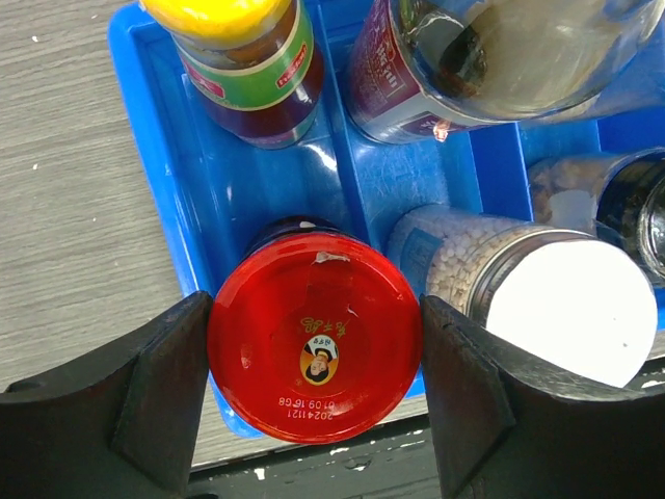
Q1. Along the camera's viewing axis, how much farther is the spot at pixel column 389, row 473 than the spot at pixel column 218, row 274?
A1. 5.8 centimetres more distance.

Q2. Is the distance from the camera to the spot at pixel column 441, row 68 greater than the distance to the spot at pixel column 395, row 394? Write 1 for yes and 0 for no.
A2. 0

Q3. Roughly how far is the spot at pixel column 218, row 274 from the spot at pixel column 287, row 362 in the actual scene?
A3. Around 13.9 centimetres, point to point.

Q4. How much further away from here is the spot at pixel column 622, row 164 than the spot at pixel column 427, row 98?
A4. 7.5 centimetres.

